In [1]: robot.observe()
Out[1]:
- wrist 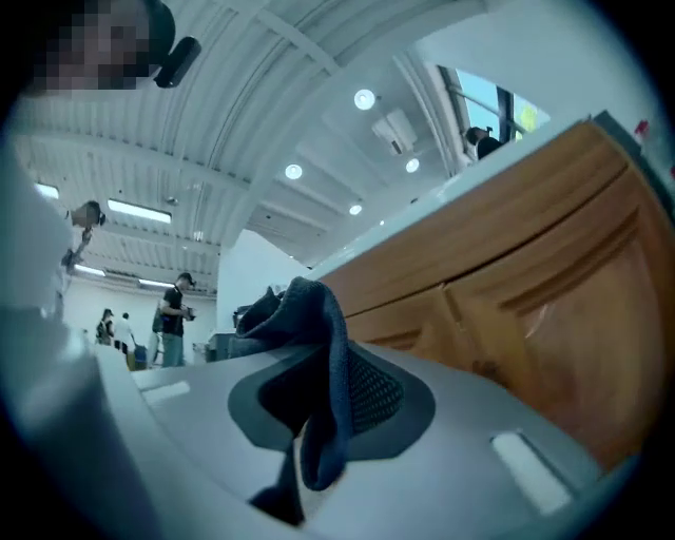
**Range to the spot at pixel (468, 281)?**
12 centimeters

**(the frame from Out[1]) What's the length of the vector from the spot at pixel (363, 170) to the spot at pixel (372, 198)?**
177 centimeters

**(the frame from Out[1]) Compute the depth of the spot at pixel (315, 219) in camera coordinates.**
821 centimeters

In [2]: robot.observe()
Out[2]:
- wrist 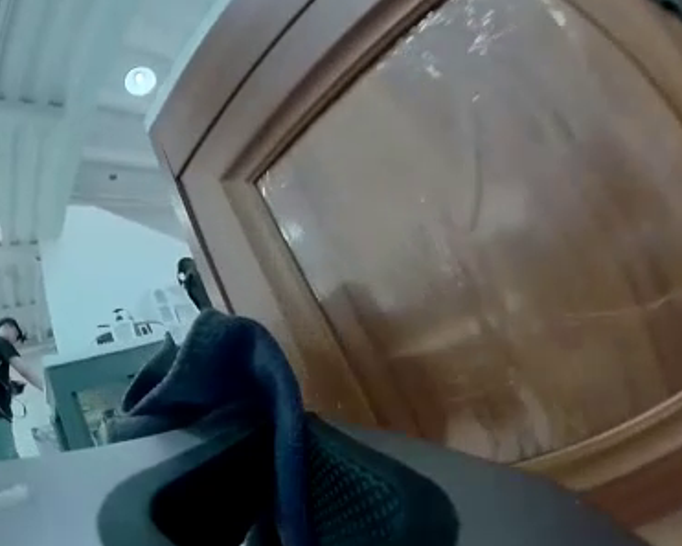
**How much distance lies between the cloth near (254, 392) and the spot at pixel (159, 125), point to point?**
22 centimeters

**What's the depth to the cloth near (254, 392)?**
9 centimeters

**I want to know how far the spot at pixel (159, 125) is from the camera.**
18 centimeters

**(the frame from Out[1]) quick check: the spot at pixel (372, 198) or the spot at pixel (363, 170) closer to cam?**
The spot at pixel (363, 170)

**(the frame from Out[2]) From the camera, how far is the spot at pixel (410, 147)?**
12 centimeters

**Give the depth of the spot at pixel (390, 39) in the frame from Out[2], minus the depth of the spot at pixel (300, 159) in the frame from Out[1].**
-480 centimeters

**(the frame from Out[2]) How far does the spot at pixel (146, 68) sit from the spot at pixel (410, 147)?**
547 centimeters

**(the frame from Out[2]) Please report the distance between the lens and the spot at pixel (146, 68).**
321 centimeters

